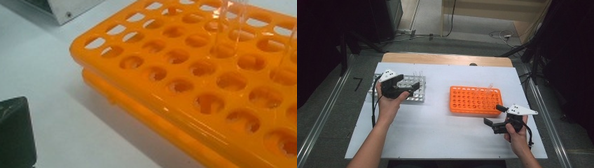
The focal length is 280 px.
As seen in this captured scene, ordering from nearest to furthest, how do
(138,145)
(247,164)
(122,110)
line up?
(247,164), (138,145), (122,110)

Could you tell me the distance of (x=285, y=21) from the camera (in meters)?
0.207

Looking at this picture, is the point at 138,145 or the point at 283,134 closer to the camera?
the point at 283,134

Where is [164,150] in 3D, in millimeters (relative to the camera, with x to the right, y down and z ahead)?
(12, 48, 200)

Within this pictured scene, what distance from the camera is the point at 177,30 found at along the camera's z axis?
8.93 inches

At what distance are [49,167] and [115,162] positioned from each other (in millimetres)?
49

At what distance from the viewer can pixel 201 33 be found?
0.700ft

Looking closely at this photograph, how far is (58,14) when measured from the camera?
1.155 ft

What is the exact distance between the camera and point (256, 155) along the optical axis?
0.432 feet

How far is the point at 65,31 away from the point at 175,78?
21.1 cm

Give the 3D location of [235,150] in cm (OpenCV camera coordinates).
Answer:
(4.3, 3.3, 13.8)

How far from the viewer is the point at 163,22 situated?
0.236 meters

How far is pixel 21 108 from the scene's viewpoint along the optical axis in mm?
81

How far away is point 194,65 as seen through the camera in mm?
189

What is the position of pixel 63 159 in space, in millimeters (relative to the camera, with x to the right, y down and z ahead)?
(-63, 56, 208)

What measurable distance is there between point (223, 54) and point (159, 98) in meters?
0.057

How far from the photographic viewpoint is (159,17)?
0.240 m

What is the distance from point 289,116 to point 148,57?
0.098 meters

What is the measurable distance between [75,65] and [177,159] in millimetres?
157

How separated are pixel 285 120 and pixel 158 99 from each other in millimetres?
71

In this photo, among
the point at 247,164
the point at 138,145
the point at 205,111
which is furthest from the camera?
the point at 138,145

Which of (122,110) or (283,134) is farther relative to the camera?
(122,110)

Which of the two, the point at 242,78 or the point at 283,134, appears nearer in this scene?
the point at 283,134
